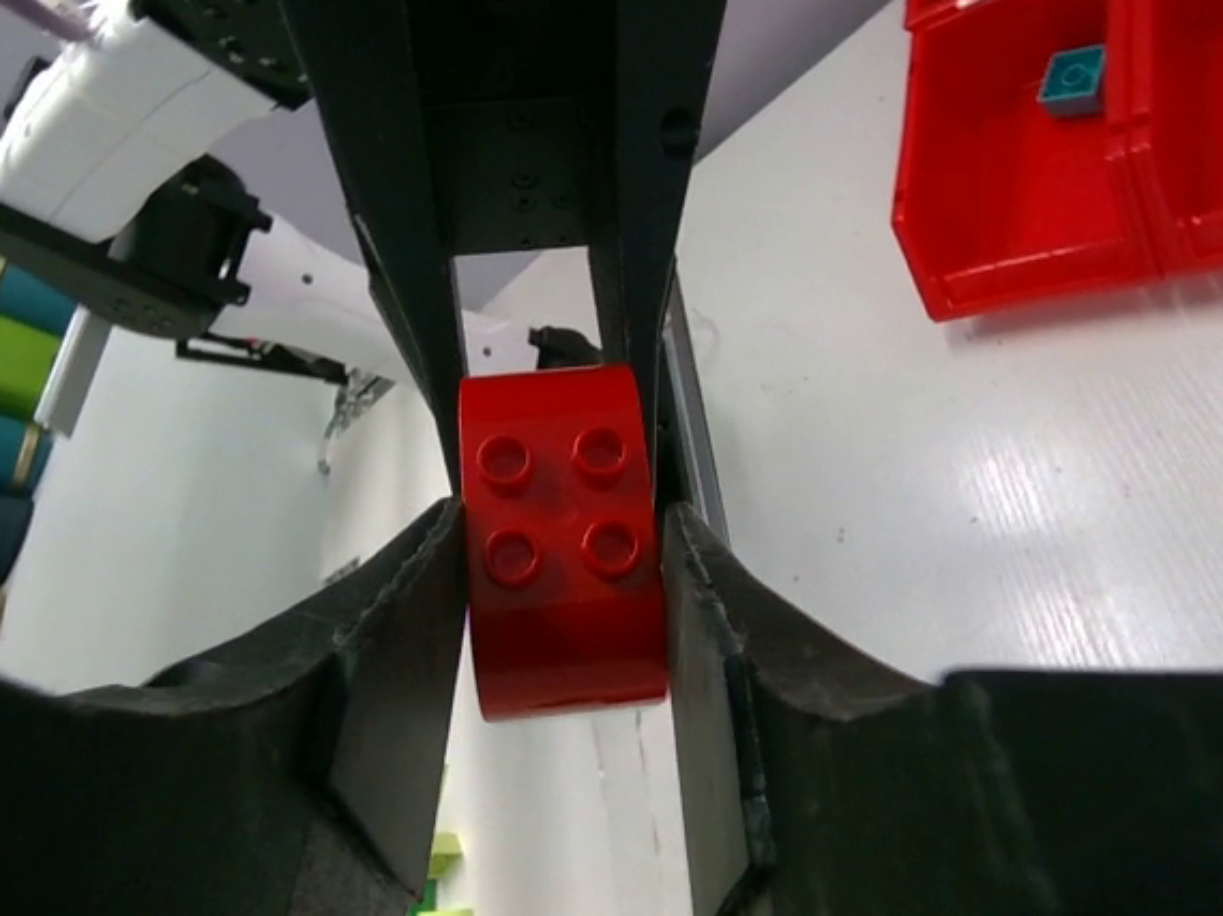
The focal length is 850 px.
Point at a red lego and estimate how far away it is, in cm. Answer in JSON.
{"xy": [556, 567], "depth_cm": 13.7}
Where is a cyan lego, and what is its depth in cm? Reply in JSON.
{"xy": [1073, 76], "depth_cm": 48.1}
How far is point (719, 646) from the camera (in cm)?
8.2
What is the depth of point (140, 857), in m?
0.049
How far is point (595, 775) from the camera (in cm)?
61.4
